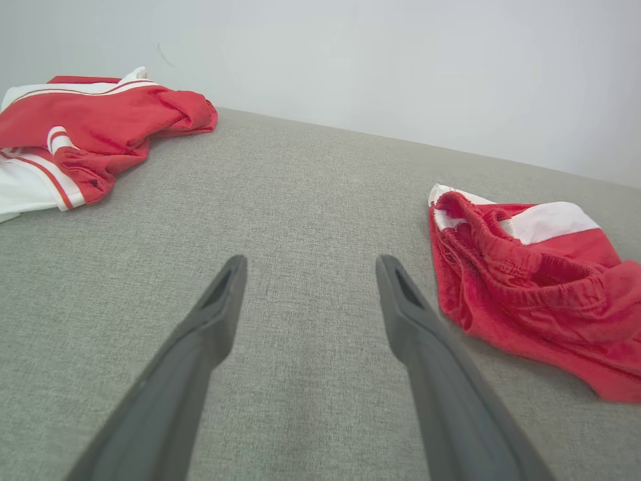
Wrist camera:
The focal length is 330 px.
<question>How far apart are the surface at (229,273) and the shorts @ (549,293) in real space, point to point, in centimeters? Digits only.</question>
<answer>17.5</answer>
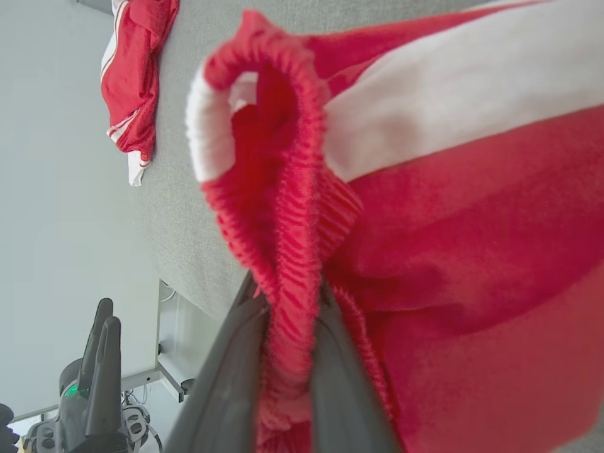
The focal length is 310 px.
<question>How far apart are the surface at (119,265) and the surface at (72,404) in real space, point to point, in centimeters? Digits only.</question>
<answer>80.5</answer>
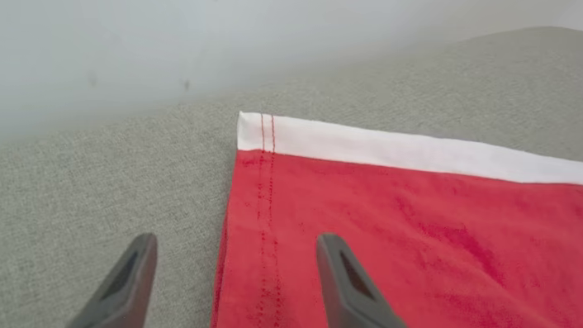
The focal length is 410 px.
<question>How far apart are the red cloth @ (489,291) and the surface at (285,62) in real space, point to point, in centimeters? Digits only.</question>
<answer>35.0</answer>
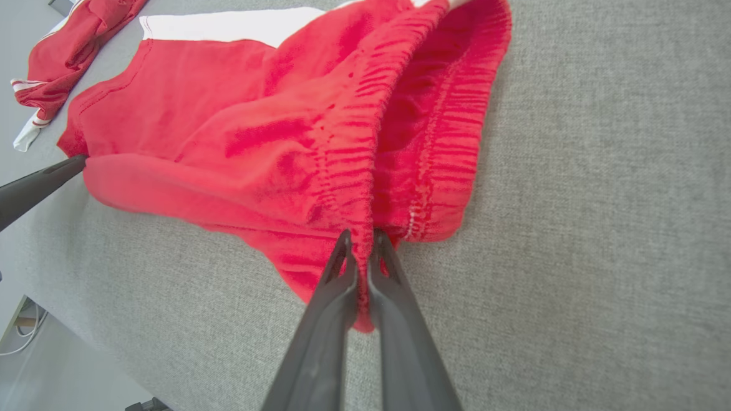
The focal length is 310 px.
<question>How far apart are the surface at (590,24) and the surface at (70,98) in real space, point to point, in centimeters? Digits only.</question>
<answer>50.3</answer>
